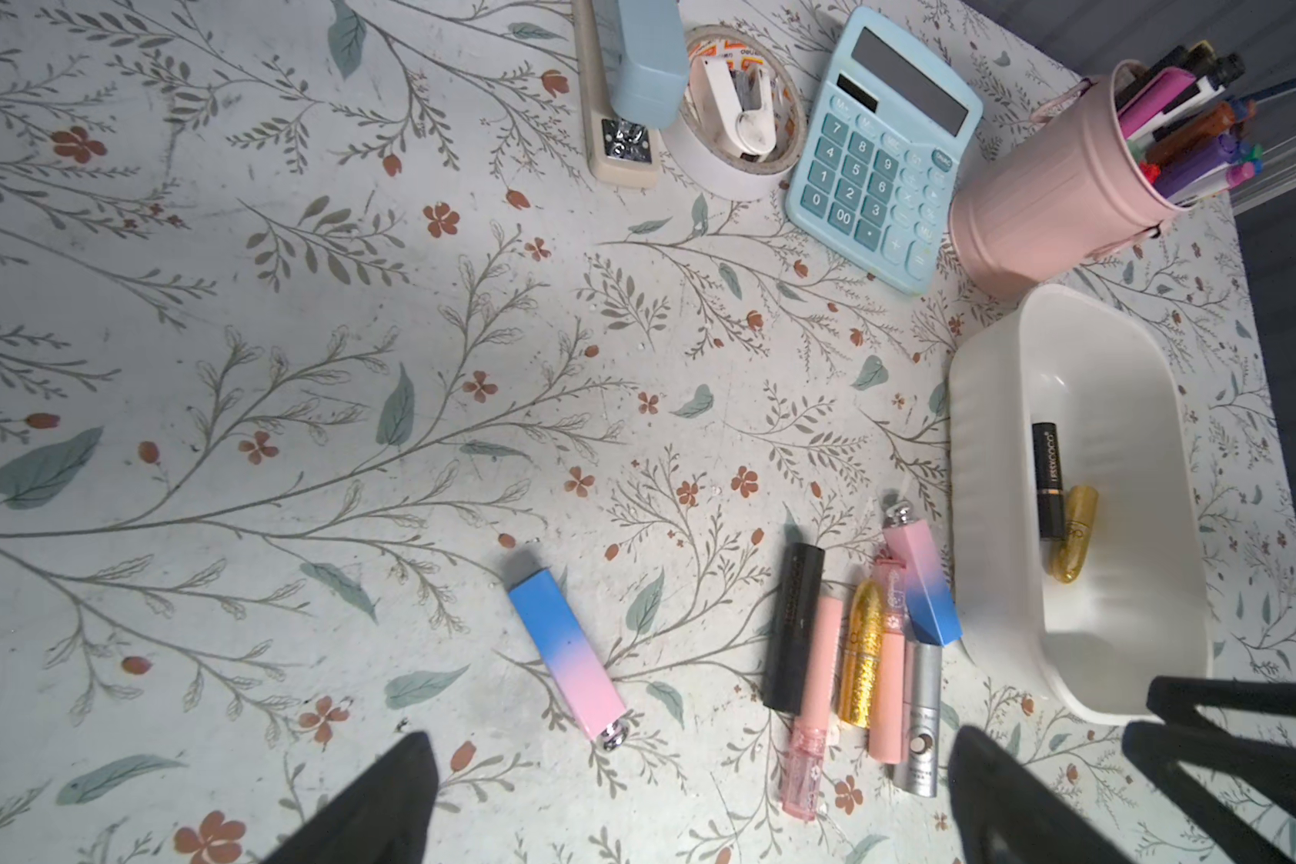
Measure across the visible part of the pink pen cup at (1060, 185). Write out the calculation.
Real span: about 8.7 cm
Endpoints: (1037, 131), (1092, 259)
Span in pixels = sqrt((1092 - 1037)^2 + (259 - 131)^2) = 139 px
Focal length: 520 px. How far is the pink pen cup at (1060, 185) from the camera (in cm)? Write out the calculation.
Distance = focal length * real span / span in pixels = 520 * 8.7 / 139 = 32.5 cm
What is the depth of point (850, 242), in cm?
33.6
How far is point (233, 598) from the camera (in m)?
0.195
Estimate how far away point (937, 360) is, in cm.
36.8
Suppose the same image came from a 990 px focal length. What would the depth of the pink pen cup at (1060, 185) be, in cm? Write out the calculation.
Distance = focal length * real span / span in pixels = 990 * 8.7 / 139 = 62.0 cm
